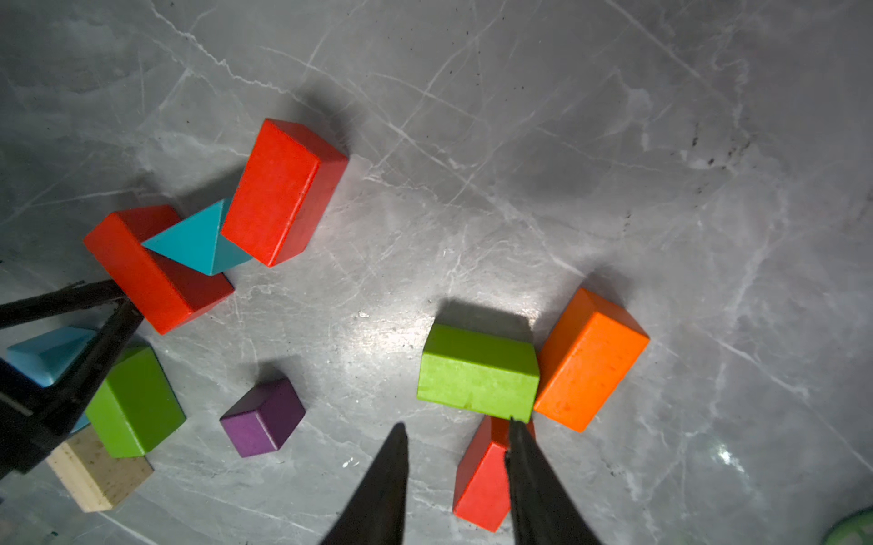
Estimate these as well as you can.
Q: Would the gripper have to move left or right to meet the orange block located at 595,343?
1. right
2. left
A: 1
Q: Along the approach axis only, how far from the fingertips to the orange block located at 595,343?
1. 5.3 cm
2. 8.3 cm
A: 1
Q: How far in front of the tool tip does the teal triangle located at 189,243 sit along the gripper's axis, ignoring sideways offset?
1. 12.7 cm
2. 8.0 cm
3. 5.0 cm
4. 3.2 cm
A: 2
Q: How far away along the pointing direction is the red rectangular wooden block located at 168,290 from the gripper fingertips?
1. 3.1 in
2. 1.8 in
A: 1
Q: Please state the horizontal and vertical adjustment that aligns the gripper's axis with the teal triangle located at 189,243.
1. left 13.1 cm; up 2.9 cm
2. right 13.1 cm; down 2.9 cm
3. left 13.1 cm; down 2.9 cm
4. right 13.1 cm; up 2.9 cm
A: 1
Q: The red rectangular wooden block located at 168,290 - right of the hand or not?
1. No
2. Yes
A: 1
